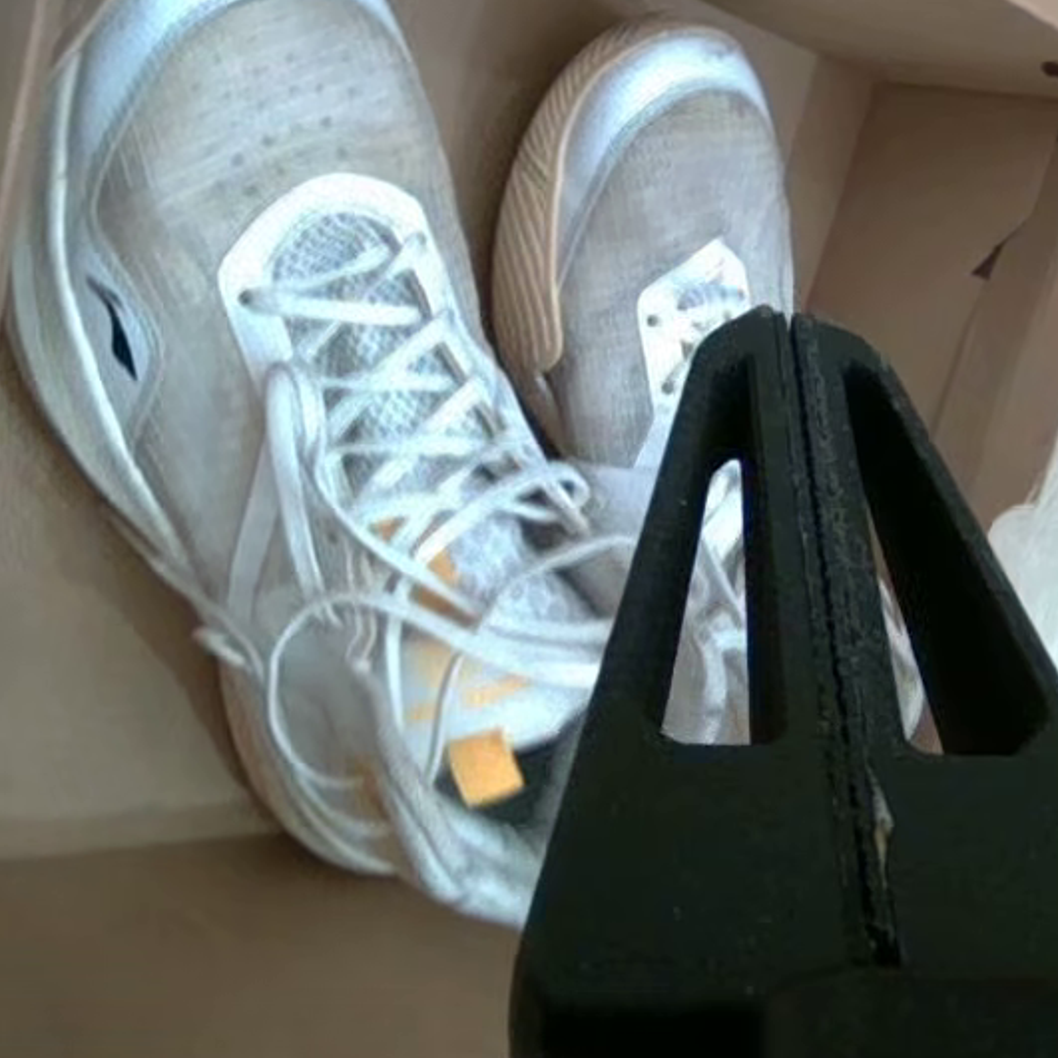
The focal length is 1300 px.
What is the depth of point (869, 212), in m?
0.453
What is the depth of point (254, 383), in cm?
28.7
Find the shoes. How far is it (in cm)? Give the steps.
Pixel: (275, 277)
Opposite edges: (114, 513), (493, 355)
Apparent span = sqrt((493 - 114)^2 + (513 - 355)^2) = 411 px
Real span ≈ 9.6 cm
Depth = focal length * real span / apparent span = 1300 * 9.6 / 411 = 30.4 cm
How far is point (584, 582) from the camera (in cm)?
33.3
